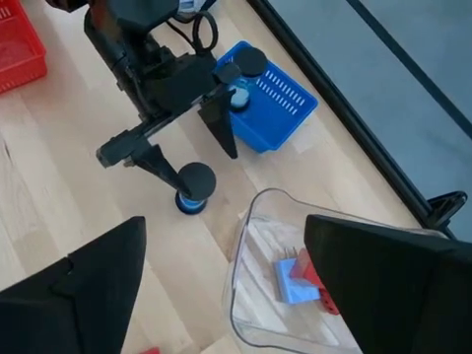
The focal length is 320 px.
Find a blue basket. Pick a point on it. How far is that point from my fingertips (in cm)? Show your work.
Where the fingertips would meet: at (231, 231), depth ≈ 10.9 cm
Blue basket: at (283, 103), depth ≈ 51.7 cm
Ahead = object depth − fingertip depth = 51.7 − 10.9 = 40.8 cm
Right of the fingertips ≈ 12.4 cm
Down from the fingertips ≈ -13.7 cm
Distance = √(ahead² + right² + down²) = √(40.8² + 12.4² + (-13.7)²) = 44.8 cm
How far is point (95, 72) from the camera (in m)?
0.51
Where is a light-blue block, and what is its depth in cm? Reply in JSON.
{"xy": [298, 291], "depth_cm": 41.2}
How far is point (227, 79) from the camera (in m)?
0.35
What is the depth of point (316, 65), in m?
0.54
